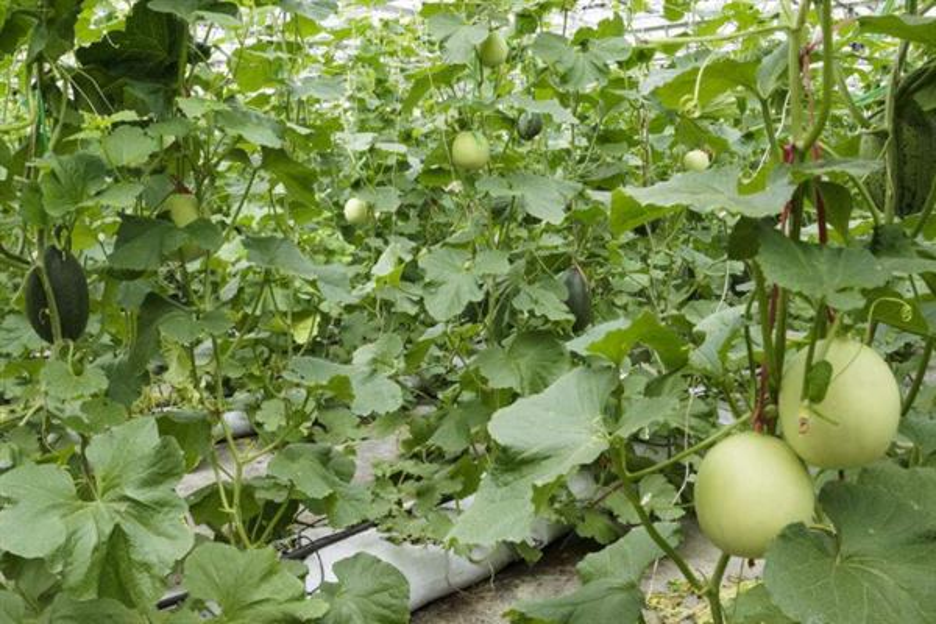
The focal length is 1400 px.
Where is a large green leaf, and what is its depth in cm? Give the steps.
Position in the image: (715, 194)
Opposite edges: (623, 189), (791, 195)
Span in pixels = sqrt((791 - 623)^2 + (195 - 189)^2) = 168 px
Real span ≈ 18.4 cm
Distance = focal length * real span / span in pixels = 1400 * 18.4 / 168 = 153.3 cm
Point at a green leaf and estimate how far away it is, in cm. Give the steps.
Position in the image: (537, 454)
Opposite edges: (468, 543), (604, 370)
Span in pixels = sqrt((604 - 468)^2 + (543 - 370)^2) = 220 px
Real span ≈ 27.1 cm
Distance = focal length * real span / span in pixels = 1400 * 27.1 / 220 = 172.5 cm
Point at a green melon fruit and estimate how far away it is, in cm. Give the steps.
Position in the image: (751, 493)
Opposite edges: (718, 546), (782, 440)
Span in pixels = sqrt((782 - 718)^2 + (546 - 440)^2) = 124 px
Real span ≈ 13.8 cm
Distance = focal length * real span / span in pixels = 1400 * 13.8 / 124 = 155.8 cm
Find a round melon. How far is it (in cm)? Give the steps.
Position in the image: (841, 407)
Opposite edges: (815, 465), (871, 348)
Span in pixels = sqrt((871 - 815)^2 + (465 - 348)^2) = 130 px
Real span ≈ 14.2 cm
Distance = focal length * real span / span in pixels = 1400 * 14.2 / 130 = 152.9 cm
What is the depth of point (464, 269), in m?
3.117
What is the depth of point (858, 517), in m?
1.589
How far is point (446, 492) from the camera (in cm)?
343.9
